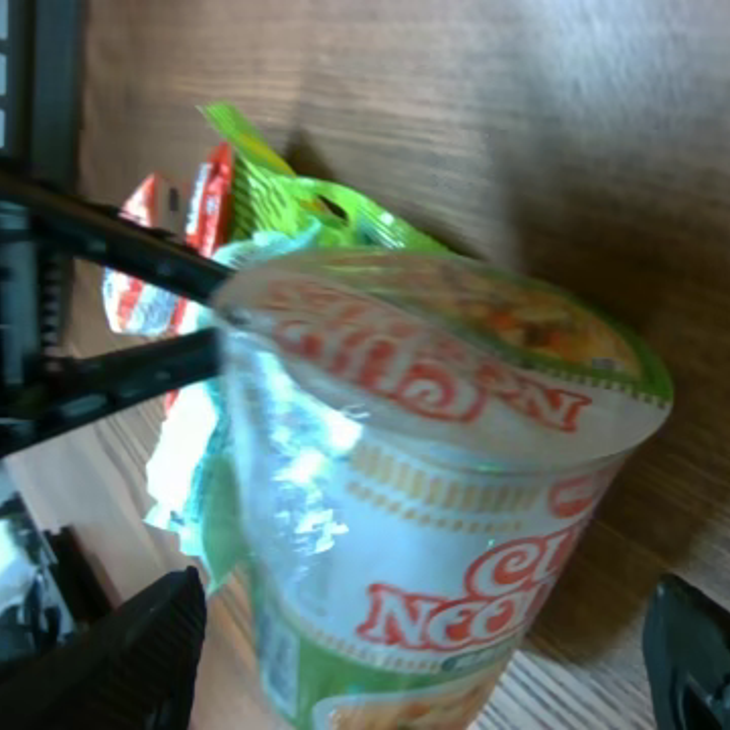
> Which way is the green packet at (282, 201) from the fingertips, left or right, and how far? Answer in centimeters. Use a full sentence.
To line the gripper up with the green packet at (282, 201), it needs to move 5.3 cm to the left.
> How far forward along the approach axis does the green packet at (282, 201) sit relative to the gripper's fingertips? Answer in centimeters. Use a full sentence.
The axial distance from the jaws to the green packet at (282, 201) is 17.1 cm.
